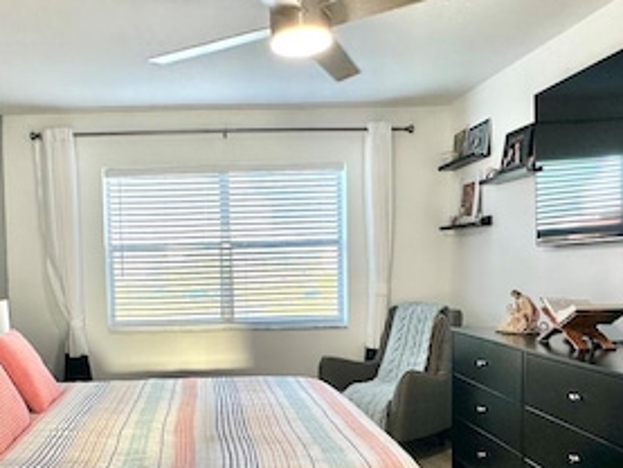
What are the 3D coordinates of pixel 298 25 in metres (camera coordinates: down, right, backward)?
(-0.69, -0.07, -2.17)

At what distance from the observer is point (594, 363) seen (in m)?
2.45

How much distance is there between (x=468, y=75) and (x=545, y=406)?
223cm

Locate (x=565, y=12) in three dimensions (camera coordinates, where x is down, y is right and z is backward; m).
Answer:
(-1.00, 1.13, -3.18)

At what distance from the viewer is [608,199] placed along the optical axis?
2.95 m

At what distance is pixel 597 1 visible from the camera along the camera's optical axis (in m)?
3.07

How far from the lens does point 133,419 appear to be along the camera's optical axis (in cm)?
226

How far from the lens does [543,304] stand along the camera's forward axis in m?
3.02

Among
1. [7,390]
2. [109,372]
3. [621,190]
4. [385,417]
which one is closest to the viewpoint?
[7,390]

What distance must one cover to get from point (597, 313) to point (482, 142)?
5.90 feet

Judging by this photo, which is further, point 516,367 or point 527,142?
point 527,142

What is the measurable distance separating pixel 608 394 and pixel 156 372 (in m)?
3.15

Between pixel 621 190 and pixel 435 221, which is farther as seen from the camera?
pixel 435 221

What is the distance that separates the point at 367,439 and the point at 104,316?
2.98 m

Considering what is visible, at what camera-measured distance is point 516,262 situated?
3.93 metres

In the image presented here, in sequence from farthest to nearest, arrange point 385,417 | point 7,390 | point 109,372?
point 109,372, point 385,417, point 7,390

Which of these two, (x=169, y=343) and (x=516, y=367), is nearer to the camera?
(x=516, y=367)

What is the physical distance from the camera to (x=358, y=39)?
10.8ft

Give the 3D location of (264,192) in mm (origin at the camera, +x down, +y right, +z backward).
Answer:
(-292, -390, -4680)

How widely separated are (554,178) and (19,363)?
2.70 m

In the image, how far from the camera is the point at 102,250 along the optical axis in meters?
4.46

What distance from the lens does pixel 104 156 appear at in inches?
177

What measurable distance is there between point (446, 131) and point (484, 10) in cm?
185
